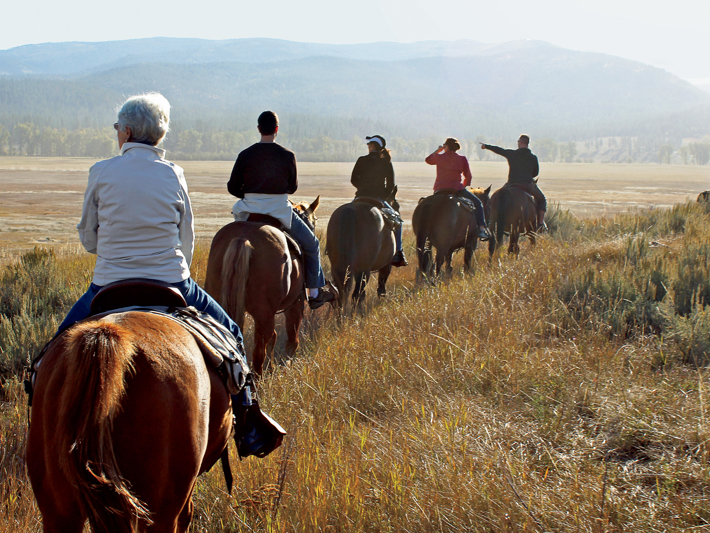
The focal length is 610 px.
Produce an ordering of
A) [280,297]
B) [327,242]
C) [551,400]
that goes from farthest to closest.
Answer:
1. [327,242]
2. [280,297]
3. [551,400]

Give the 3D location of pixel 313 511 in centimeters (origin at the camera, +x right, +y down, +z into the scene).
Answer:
(-22, 126, 318)

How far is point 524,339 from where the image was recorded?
19.2 feet

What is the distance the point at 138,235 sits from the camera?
318cm

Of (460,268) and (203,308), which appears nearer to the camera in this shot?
(203,308)

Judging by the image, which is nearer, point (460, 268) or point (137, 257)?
point (137, 257)

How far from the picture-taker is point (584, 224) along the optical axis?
18.3 meters

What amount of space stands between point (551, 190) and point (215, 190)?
30540 millimetres

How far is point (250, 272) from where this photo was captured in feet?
19.4

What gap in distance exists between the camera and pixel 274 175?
6210 millimetres

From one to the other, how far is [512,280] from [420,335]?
2.12m

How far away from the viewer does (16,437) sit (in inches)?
185

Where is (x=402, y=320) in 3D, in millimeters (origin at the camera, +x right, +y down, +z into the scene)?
(538, 608, 7044)

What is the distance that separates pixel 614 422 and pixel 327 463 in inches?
74.7

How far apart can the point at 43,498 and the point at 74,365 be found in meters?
0.62

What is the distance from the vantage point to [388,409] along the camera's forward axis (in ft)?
15.5

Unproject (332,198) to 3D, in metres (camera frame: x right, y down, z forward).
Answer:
(-1.60, -4.77, 42.69)

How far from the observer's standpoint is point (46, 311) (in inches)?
321

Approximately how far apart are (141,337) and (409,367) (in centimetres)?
337

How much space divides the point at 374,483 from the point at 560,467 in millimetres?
1058

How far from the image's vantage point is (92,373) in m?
2.03

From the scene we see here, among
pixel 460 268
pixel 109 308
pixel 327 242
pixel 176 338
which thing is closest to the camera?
pixel 176 338

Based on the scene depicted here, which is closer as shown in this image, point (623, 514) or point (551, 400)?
point (623, 514)
